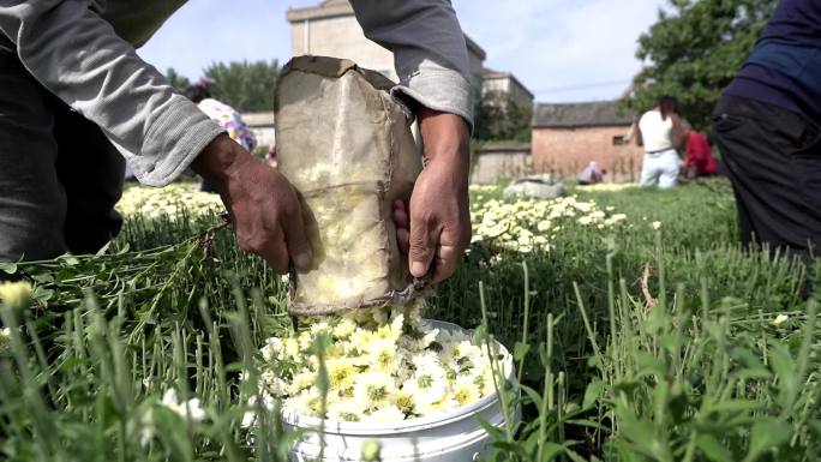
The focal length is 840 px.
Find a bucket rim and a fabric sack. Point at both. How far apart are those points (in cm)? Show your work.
Bucket rim: at (417, 420), depth ~ 89.2 cm
Fabric sack: at (346, 181), depth ~ 112.1 cm
Gap in the image plane ~ 28.4 cm
Depth gap = 112.1 - 89.2 = 22.9 cm
Straight-line distance = sqrt(gap in the image plane**2 + depth gap**2) = sqrt(28.4**2 + 22.9**2) = 36.5 cm
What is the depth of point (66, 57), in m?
1.089
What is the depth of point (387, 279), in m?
1.108
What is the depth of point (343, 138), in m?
1.133
